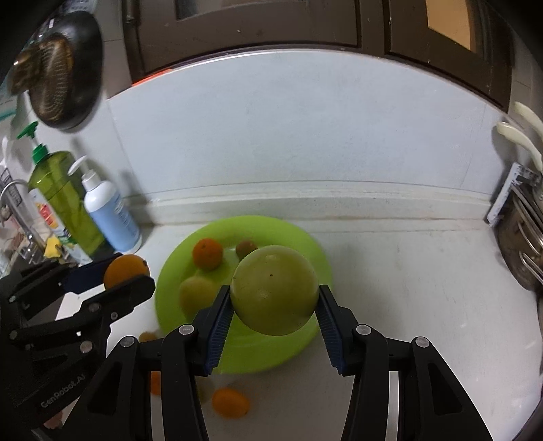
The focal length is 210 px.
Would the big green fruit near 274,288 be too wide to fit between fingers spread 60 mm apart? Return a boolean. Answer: false
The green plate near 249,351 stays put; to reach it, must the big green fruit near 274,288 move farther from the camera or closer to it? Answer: farther
